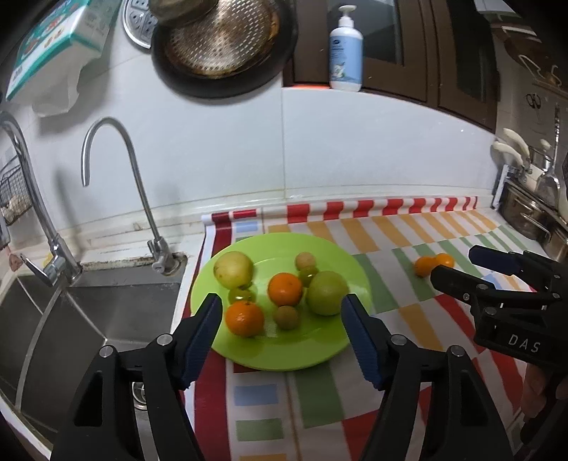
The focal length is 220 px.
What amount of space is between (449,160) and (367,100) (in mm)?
280

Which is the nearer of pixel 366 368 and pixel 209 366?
pixel 366 368

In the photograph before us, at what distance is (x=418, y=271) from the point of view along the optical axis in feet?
0.900

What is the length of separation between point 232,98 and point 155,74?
0.146 metres

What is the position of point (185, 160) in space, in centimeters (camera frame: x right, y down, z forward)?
(-16.7, -13.9, 33.4)

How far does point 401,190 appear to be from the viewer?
424 millimetres

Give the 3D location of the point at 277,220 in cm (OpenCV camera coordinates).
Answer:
(-0.7, -3.8, 40.7)

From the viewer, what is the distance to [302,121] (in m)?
0.325

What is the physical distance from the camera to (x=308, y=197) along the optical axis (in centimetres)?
40.9

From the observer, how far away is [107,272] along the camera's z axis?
33.0 cm

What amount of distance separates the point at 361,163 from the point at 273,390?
395mm

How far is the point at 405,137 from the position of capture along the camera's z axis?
357 millimetres

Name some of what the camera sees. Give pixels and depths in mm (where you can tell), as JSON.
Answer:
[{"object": "lime green plate", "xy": [280, 354], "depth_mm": 191}, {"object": "soap bottle", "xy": [346, 49]}, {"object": "steel sink", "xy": [88, 319]}, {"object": "pan", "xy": [220, 46]}, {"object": "tissue pack", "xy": [53, 46]}, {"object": "large green fruit", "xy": [327, 292], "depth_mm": 217}]

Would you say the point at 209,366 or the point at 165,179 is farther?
the point at 165,179

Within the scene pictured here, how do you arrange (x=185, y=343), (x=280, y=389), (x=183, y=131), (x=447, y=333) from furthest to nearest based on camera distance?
(x=183, y=131) → (x=447, y=333) → (x=280, y=389) → (x=185, y=343)

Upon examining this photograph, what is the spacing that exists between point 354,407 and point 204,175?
39.5 centimetres

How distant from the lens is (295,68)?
31.9 centimetres

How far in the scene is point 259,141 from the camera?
33.7 centimetres
